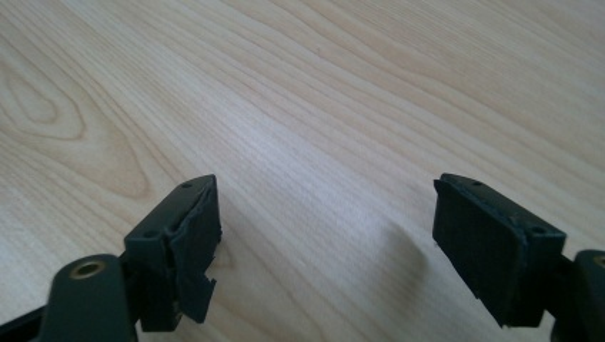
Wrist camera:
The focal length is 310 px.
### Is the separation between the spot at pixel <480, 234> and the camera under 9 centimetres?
yes

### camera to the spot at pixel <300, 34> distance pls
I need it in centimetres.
15.8 centimetres

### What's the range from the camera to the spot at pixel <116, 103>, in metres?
0.125 metres

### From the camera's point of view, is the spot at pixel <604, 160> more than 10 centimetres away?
yes

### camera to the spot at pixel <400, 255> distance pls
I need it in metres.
0.109 metres

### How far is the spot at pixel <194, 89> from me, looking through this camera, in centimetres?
13.4 centimetres

